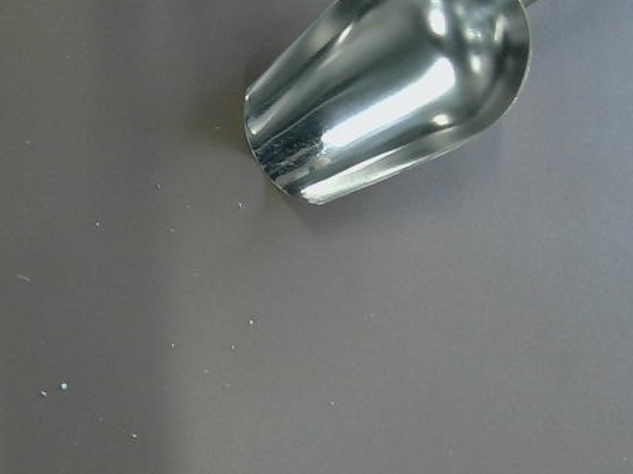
point column 462, row 43 distance from viewpoint: 32.7 cm
point column 462, row 43 to point column 379, row 212 dist: 9.7 cm
point column 376, row 227 depth value: 35.5 cm
point column 376, row 227 to point column 628, row 325 dist: 15.0 cm
point column 252, row 61 observed depth: 34.8 cm
